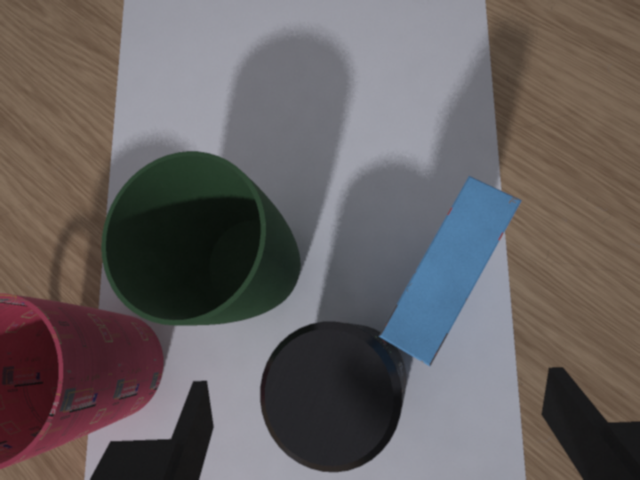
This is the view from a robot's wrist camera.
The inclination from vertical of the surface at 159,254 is 4°.
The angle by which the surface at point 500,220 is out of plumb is 90°.
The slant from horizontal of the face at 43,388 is 85°.
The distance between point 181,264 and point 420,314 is 197 mm.
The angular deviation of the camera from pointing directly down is 16°.
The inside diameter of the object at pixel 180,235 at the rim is 91 mm.
